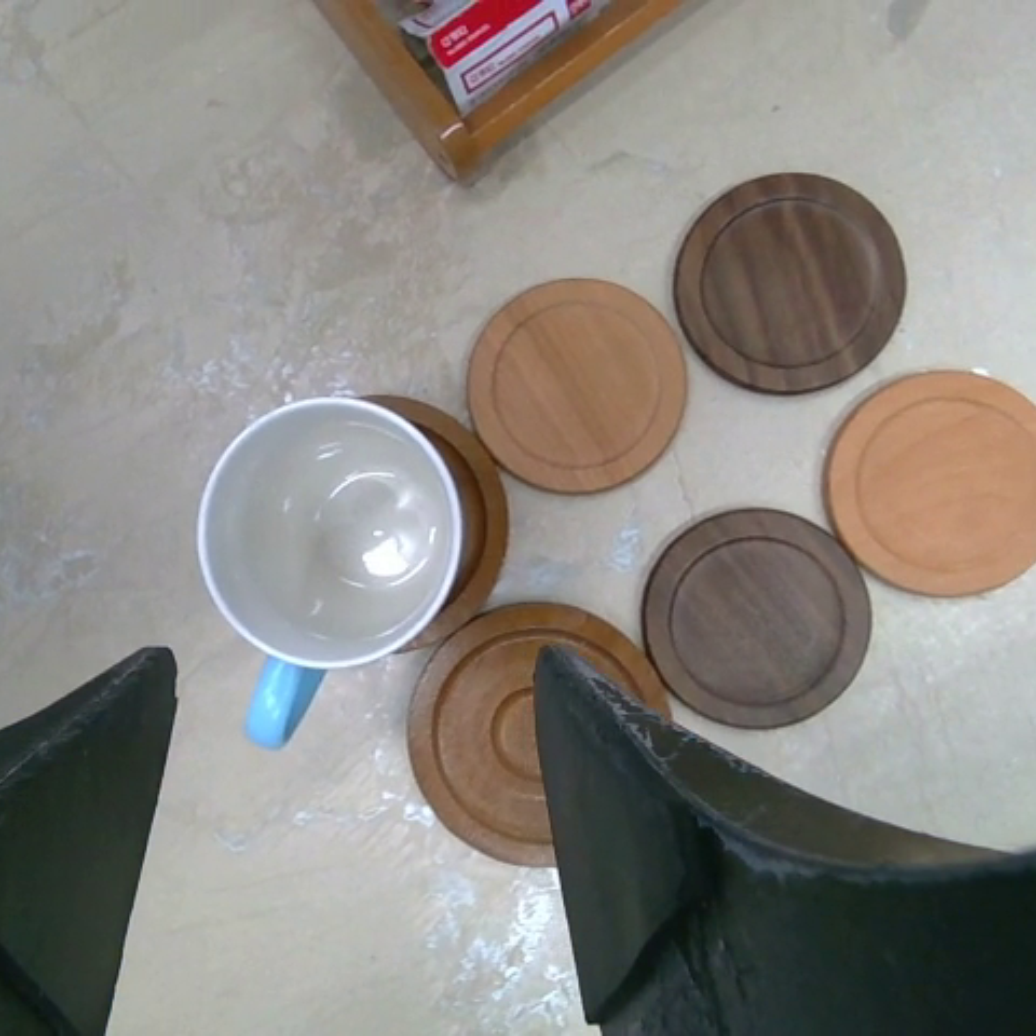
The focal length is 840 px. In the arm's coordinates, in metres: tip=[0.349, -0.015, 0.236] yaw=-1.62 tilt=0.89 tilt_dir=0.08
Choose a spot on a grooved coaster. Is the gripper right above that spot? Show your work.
Grooved coaster: at (577, 367)
Going straight down, the gripper lands at: (426, 624)
Gap right in the image ~ 0.052 m
Gap up in the image ~ 0.100 m
Image right, in the arm's axes = (cos(yaw), sin(yaw)) = (cos(-1.62), sin(-1.62)) = (-0.049, -0.999)
Image up, in the arm's axes = (-sin(yaw), cos(yaw)) = (0.999, -0.049)
Move = gap right * image right + gap up * image up = 0.052 * (-0.049, -0.999) + 0.100 * (0.999, -0.049) = (0.097, -0.057) m
New position = tip + move = (0.349, -0.015) + (0.097, -0.057) = (0.446, -0.072) m
Distance to move = sqrt(0.097**2 + (-0.057)**2) = 0.113 m
Lined up (within 0.02 m)? 0.113 >= 0.02, so no
